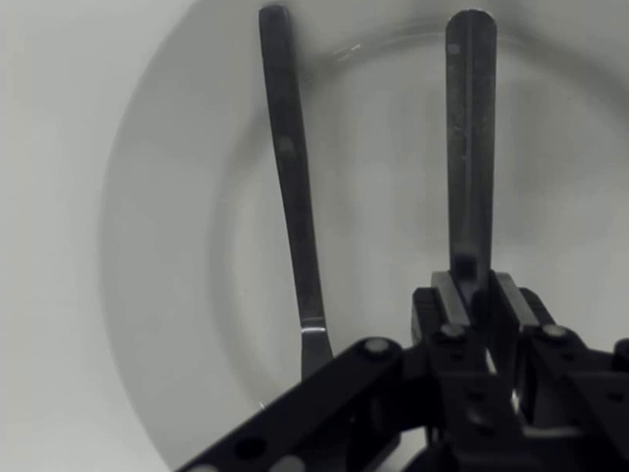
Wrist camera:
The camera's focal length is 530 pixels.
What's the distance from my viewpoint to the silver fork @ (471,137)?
Roughly 15.9 centimetres.
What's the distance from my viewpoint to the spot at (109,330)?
Roughly 21.1 centimetres.
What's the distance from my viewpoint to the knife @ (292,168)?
Roughly 18.7 centimetres.
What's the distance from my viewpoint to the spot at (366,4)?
Roughly 18.6 centimetres.
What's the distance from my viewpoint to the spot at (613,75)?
Roughly 16.7 centimetres.
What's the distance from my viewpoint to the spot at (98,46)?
Roughly 23.7 centimetres.
